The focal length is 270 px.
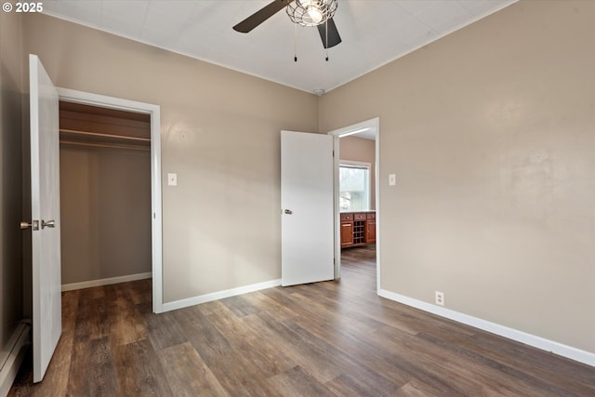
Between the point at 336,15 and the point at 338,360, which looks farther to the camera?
the point at 336,15

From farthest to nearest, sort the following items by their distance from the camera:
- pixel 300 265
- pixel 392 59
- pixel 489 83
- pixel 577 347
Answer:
pixel 300 265 → pixel 392 59 → pixel 489 83 → pixel 577 347

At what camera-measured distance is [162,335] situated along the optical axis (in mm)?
2322

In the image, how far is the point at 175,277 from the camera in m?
2.89

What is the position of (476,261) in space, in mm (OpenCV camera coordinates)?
(1595, 563, 2439)

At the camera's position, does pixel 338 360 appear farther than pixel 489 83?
No

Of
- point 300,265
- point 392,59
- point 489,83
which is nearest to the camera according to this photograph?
point 489,83

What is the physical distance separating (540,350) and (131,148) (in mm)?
4896

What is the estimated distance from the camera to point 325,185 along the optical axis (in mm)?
3867

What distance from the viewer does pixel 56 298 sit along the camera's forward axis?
2.10m

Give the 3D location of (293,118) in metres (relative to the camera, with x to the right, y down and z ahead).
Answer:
(-0.06, -1.13, 3.85)

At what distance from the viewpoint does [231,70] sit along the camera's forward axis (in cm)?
329

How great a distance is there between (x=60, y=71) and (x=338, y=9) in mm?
2427

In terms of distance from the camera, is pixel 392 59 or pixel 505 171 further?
pixel 392 59

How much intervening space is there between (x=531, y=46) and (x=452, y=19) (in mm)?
669

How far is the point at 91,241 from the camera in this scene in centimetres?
362

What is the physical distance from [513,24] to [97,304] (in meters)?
4.75

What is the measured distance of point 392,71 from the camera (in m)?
3.09

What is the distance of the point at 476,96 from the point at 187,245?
3.17m

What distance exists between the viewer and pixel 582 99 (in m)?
1.90

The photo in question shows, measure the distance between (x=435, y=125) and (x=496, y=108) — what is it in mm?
519

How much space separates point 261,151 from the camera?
3.53 metres

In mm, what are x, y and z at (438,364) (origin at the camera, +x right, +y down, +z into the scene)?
(968, 1144, 1882)
